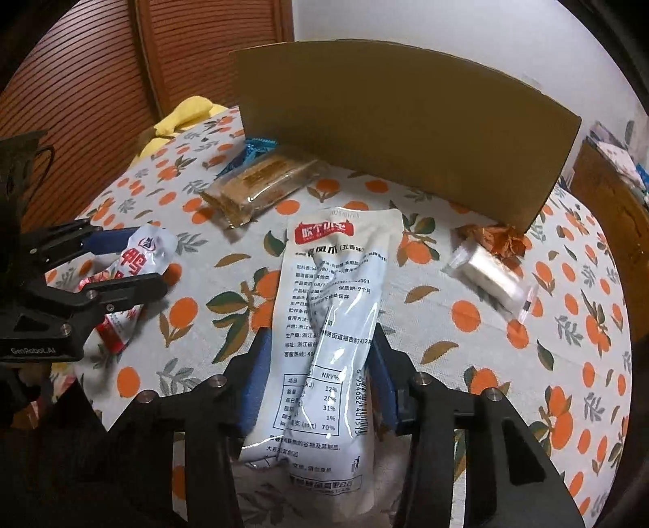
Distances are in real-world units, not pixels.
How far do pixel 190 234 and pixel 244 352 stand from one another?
111 millimetres

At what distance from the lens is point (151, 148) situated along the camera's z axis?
43.9cm

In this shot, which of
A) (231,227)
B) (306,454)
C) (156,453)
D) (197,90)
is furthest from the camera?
(197,90)

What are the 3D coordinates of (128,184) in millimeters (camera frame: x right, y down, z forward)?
(-258, -115, 253)

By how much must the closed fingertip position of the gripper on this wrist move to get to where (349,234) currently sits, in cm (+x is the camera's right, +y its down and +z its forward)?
(1.7, -5.7, 1.7)

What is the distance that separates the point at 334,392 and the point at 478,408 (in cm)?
5.5

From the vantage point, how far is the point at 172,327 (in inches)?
5.22

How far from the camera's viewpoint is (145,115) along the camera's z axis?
56.2 centimetres

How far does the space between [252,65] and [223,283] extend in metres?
0.198

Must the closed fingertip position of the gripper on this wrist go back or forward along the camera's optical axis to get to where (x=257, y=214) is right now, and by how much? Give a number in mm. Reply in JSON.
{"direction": "forward", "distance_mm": 60}

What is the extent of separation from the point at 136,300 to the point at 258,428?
9.9cm

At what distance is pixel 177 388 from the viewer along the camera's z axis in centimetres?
11.0

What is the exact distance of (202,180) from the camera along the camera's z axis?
0.757ft

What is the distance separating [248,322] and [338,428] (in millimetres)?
77

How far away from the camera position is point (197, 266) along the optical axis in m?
0.161

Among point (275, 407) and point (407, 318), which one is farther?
point (407, 318)

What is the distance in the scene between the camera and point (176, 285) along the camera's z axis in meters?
0.152

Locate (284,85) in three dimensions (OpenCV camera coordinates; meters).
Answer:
(-0.029, -0.162, 0.176)

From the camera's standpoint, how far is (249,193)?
0.572ft

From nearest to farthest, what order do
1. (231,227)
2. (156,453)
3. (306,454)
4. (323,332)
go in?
(156,453) < (306,454) < (323,332) < (231,227)

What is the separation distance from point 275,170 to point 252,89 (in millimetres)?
98

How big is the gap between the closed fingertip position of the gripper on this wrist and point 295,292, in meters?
0.028

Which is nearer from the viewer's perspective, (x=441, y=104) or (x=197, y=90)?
(x=441, y=104)

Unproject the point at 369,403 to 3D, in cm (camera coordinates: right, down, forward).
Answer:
(2.2, 5.7, 9.3)

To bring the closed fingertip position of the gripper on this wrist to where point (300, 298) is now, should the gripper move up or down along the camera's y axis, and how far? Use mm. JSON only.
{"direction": "up", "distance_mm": 21}

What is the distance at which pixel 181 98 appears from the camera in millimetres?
619

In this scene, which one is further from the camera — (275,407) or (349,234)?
(349,234)
